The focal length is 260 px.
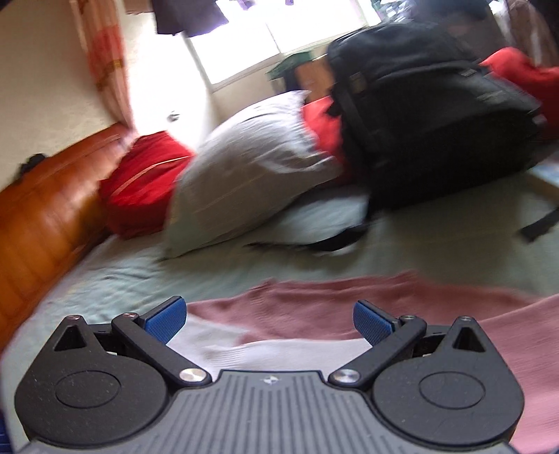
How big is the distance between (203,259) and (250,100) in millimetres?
2104

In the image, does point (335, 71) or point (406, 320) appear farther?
point (335, 71)

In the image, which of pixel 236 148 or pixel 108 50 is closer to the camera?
pixel 236 148

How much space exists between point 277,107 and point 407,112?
523 millimetres

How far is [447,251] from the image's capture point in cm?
25.9

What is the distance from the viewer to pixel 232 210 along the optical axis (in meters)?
0.508

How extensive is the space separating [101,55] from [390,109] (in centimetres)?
175.2

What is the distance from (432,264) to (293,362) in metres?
0.189

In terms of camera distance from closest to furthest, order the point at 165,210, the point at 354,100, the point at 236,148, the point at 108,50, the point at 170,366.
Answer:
the point at 170,366 → the point at 354,100 → the point at 236,148 → the point at 165,210 → the point at 108,50

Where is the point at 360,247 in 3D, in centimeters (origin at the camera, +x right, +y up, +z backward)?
(12.4, -1.0, -34.6)

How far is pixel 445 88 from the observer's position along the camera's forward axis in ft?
0.806

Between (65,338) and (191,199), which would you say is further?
(191,199)

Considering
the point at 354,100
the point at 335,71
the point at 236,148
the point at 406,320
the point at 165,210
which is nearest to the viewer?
the point at 406,320

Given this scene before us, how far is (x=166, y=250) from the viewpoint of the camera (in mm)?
606

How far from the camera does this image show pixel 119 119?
4.359 ft

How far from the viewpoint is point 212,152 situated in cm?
60.4

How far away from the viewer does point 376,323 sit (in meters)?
0.103

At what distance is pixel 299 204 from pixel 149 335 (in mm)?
482

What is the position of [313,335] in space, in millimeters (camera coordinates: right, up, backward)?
(44, -97, -250)

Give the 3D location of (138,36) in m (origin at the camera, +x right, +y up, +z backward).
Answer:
(-1.097, 1.693, -1.443)

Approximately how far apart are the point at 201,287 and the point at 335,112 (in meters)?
0.381

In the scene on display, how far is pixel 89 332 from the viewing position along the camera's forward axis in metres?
0.069

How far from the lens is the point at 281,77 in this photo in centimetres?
149.8
